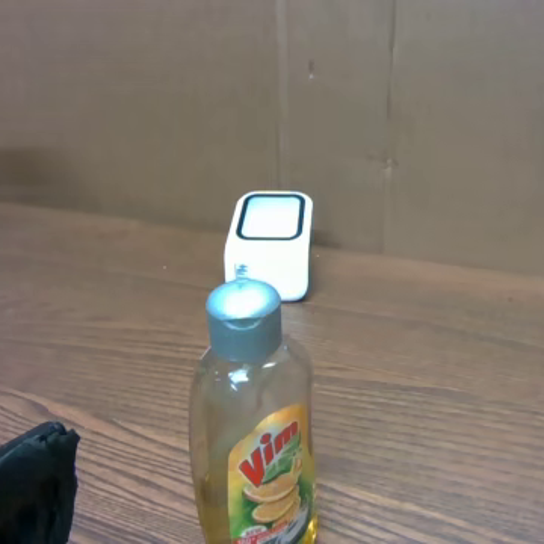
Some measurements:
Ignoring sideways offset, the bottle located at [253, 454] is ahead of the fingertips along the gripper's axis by 9.3 cm.
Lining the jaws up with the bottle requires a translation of 3.7 cm left and 9.5 cm down.
